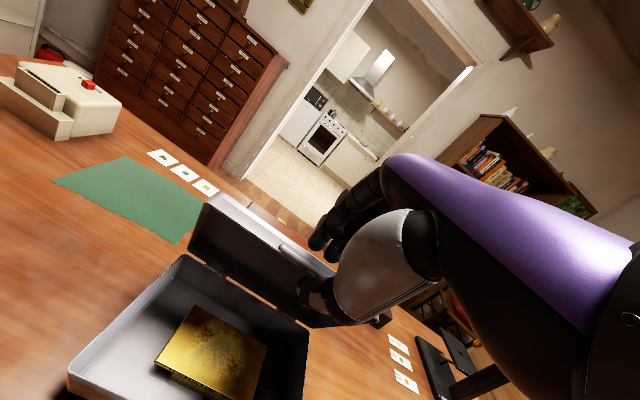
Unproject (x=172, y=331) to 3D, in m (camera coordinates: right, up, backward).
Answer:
(-0.200, -0.179, -0.305)

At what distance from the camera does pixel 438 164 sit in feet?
0.494

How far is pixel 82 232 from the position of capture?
1.063 ft

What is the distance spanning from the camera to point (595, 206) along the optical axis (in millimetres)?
2118

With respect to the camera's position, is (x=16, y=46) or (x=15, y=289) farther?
(x=16, y=46)

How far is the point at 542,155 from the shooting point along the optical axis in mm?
1666

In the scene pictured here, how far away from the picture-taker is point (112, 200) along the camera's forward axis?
1.271 ft

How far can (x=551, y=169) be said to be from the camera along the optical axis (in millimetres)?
1701

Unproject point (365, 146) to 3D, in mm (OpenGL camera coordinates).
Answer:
(928, 1092, -4586)

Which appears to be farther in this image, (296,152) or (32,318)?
(296,152)

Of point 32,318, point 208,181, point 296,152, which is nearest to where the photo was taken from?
point 32,318

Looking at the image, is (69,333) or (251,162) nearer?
(69,333)

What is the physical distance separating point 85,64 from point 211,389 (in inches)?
113.05

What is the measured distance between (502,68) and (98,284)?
2514 millimetres

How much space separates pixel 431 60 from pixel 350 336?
4.911 meters

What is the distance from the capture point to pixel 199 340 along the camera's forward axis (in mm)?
296

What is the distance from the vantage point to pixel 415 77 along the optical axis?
4355 millimetres

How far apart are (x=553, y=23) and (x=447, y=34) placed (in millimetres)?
626

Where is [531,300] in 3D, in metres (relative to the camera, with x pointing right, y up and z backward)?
(0.065, -0.031, -0.069)

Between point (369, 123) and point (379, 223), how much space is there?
16.323 feet

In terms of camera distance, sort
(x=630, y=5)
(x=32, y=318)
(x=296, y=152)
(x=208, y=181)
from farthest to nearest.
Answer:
1. (x=296, y=152)
2. (x=630, y=5)
3. (x=208, y=181)
4. (x=32, y=318)

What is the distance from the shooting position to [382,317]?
1.942 feet

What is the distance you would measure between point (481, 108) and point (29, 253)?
2466mm
